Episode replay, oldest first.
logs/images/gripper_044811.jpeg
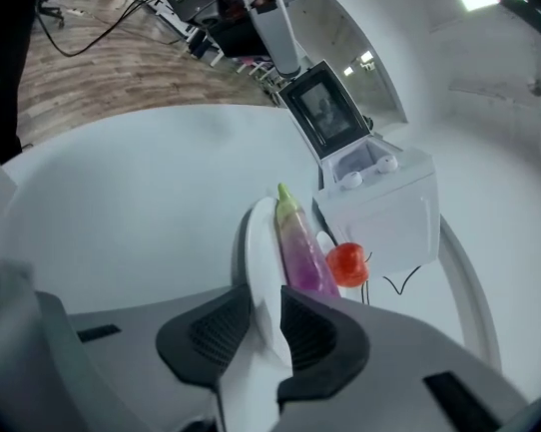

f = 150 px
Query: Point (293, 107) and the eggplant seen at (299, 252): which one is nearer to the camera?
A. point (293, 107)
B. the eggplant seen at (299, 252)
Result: B
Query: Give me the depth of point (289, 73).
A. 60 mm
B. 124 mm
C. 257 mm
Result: B
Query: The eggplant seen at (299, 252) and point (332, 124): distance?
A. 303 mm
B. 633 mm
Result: B
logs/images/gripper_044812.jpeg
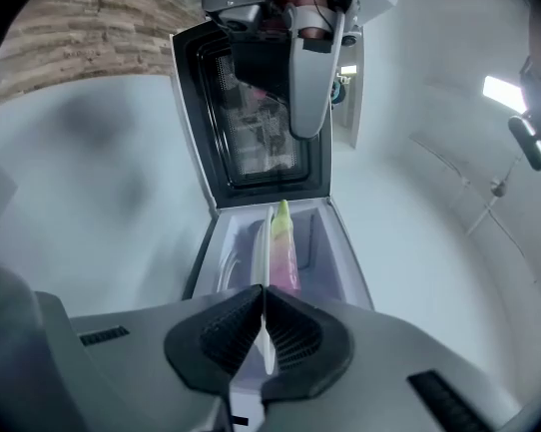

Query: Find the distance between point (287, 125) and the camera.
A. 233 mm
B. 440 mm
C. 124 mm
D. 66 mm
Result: A
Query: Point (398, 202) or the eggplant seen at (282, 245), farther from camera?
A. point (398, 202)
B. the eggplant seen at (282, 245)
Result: A
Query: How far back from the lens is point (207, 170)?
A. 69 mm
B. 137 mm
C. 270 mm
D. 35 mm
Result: C
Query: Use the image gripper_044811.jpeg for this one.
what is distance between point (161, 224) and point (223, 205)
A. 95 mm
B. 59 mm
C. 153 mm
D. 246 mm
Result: B
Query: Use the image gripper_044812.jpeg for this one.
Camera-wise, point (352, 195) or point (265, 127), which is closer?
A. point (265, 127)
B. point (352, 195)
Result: A
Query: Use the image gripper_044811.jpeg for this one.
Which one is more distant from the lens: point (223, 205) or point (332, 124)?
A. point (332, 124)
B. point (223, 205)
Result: A
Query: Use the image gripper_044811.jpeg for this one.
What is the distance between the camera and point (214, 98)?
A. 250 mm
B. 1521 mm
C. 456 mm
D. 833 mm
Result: B
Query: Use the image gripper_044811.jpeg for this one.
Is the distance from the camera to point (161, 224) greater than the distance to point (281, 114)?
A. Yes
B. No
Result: B
